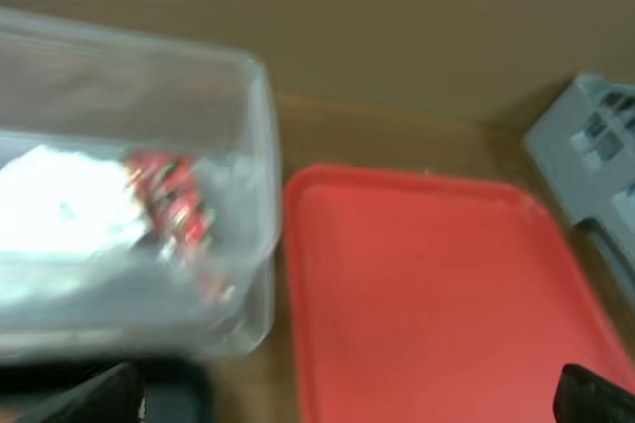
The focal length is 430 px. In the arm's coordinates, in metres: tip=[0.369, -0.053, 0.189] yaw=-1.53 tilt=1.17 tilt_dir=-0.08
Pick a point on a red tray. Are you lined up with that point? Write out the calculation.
Red tray: at (447, 312)
Spot straight below the gripper: below the image
Error right in the image: about 0.142 m
Error up in the image: about 0.149 m
Image right, in the arm's axes = (cos(yaw), sin(yaw)) = (cos(-1.53), sin(-1.53)) = (0.041, -0.999)
Image up, in the arm's axes = (-sin(yaw), cos(yaw)) = (0.999, 0.041)
Move = error right * image right + error up * image up = 0.142 * (0.041, -0.999) + 0.149 * (0.999, 0.041) = (0.155, -0.136) m
New position = tip + move = (0.369, -0.053) + (0.155, -0.136) = (0.524, -0.189) m
Length of the move = sqrt(0.155^2 + (-0.136)^2) = 0.206 m
Lined up (within 0.02 m)? 0.206 >= 0.02, so no
